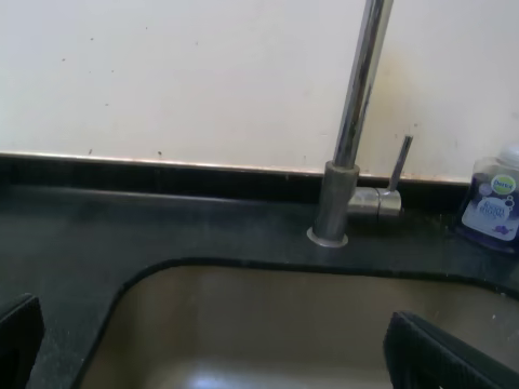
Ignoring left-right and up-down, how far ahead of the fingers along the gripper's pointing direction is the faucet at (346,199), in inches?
Close to 11.0 in.

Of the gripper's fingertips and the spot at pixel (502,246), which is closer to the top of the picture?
The spot at pixel (502,246) is closer to the top edge than the gripper's fingertips.

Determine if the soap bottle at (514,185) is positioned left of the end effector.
no

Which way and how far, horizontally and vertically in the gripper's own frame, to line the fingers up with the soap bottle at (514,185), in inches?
Go 13.0 in right and 3.8 in down.

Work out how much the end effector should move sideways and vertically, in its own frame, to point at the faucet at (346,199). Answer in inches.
You'd move 5.6 in right and 4.4 in down.

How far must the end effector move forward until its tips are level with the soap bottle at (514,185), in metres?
I'd say 0.288 m.

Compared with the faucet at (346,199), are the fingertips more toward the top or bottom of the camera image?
The fingertips are closer to the bottom edge than the faucet at (346,199).

